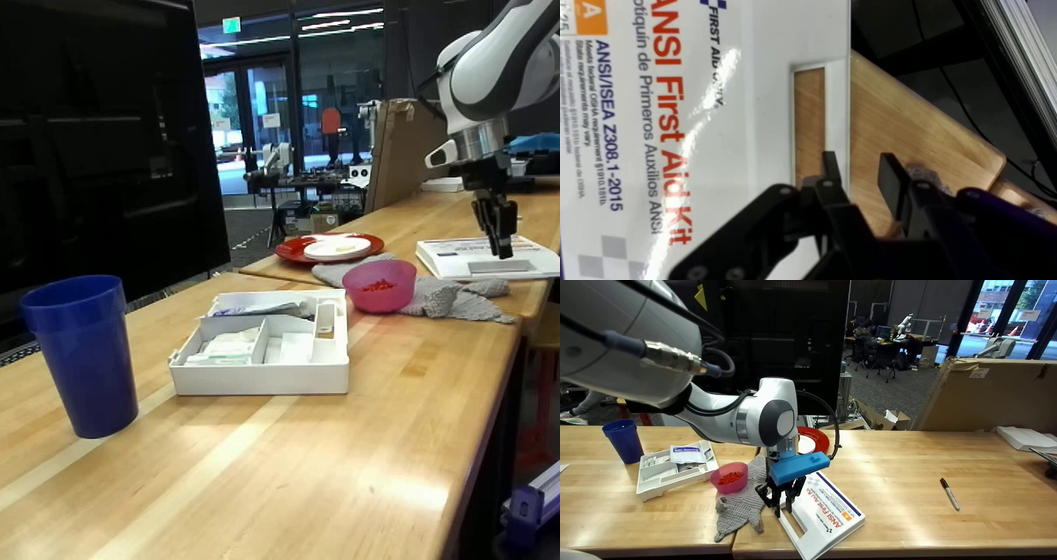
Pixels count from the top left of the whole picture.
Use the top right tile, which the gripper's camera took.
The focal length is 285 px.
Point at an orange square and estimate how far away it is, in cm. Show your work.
Location: (591, 23)
Endpoints: (575, 18), (606, 16)
Size in the image = √((606 − 575)² + (18 − 16)²) = 31 px
Actual size ≈ 2.0 cm
Distance from the camera = focal length × actual size / size in the image = 285 × 2.0 / 31 = 18.4 cm
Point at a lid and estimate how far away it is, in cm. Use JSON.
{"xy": [724, 148], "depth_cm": 20.9}
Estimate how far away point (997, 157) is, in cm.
23.3
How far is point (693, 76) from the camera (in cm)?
20.2
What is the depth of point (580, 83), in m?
0.196
